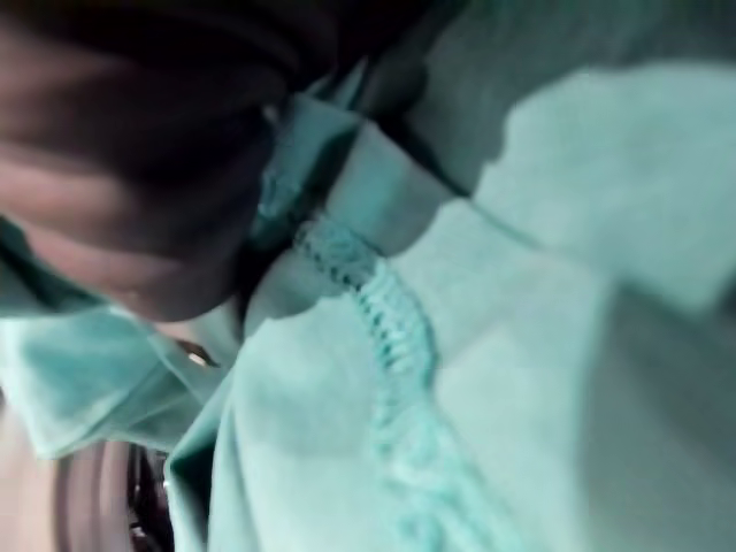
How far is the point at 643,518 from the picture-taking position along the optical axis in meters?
0.055

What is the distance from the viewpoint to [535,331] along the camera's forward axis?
2.89 inches

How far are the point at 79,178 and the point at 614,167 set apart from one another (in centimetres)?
10.4

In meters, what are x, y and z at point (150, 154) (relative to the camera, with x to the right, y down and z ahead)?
(-0.038, -0.026, 0.066)

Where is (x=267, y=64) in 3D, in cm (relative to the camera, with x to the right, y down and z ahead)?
(-1.8, -4.4, 6.9)

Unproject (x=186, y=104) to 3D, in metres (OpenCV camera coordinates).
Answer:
(-0.030, -0.033, 0.063)

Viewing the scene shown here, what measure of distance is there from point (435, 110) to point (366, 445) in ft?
0.273

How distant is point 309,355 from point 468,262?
0.046 meters

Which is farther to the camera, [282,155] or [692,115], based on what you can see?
[282,155]

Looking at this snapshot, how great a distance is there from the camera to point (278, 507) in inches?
3.26

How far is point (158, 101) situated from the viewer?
6.1cm

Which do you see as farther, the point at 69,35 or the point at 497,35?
the point at 497,35

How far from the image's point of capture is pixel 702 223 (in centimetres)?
6.7

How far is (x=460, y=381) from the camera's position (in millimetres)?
78

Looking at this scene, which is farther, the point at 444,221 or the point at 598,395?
the point at 444,221

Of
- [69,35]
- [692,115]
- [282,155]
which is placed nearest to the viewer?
[69,35]

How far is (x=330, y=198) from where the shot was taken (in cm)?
9.1

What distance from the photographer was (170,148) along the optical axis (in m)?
0.068

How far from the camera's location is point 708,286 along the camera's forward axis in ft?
0.216

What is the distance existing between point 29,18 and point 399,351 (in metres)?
0.084

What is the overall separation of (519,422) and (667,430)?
2.3 centimetres

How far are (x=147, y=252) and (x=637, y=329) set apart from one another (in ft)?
0.332

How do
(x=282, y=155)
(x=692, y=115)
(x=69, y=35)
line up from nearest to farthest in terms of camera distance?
1. (x=69, y=35)
2. (x=692, y=115)
3. (x=282, y=155)
